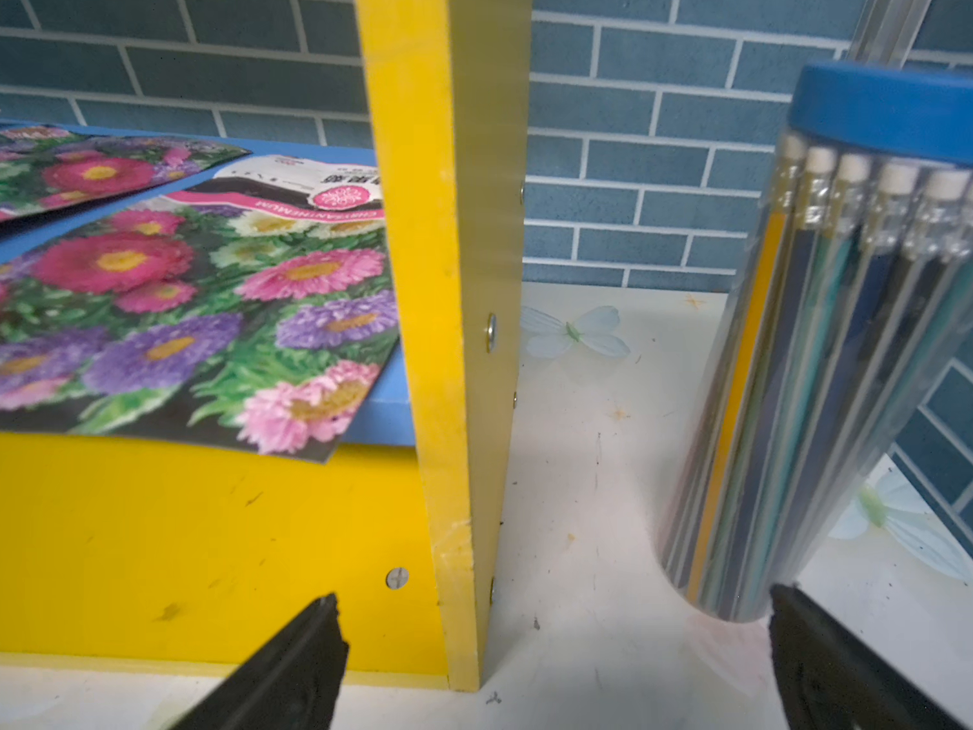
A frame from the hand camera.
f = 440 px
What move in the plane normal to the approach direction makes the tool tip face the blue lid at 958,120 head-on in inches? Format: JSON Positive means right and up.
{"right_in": 3.4, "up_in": 3.5}
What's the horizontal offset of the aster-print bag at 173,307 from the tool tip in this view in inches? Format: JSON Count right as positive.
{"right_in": -3.8}
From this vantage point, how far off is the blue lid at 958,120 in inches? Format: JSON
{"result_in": 3.6}
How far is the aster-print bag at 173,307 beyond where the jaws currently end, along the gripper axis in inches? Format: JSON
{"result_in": 1.7}
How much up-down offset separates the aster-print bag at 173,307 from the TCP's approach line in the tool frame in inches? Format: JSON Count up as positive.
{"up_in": 1.9}
